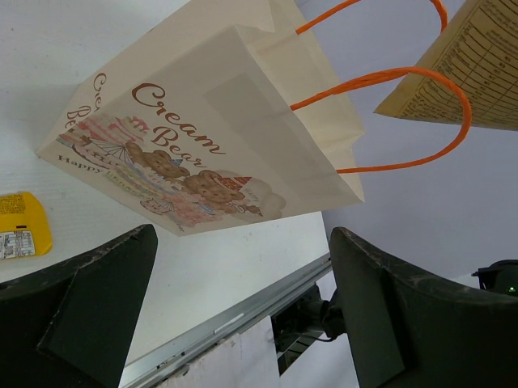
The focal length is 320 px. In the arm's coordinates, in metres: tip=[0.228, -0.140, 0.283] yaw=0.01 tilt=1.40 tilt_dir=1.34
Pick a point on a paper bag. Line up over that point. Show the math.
Paper bag: at (184, 129)
Spot straight below the gripper: (20, 277)
Gap right in the picture ~ 0.026 m
Gap up in the picture ~ 0.105 m
Picture right, in the arm's axes = (cos(yaw), sin(yaw)) = (cos(0.01), sin(0.01)) = (1.000, 0.010)
Picture up, in the arm's axes = (-sin(yaw), cos(yaw)) = (-0.010, 1.000)
Move = gap right * picture right + gap up * picture up = 0.026 * (1.000, 0.010) + 0.105 * (-0.010, 1.000) = (0.025, 0.105) m
New position = tip + move = (0.228, -0.140) + (0.025, 0.105) = (0.253, -0.035) m
Distance to move = sqrt(0.025**2 + 0.105**2) = 0.108 m
Lined up to begin with (within 0.02 m)? 0.108 >= 0.02, so no
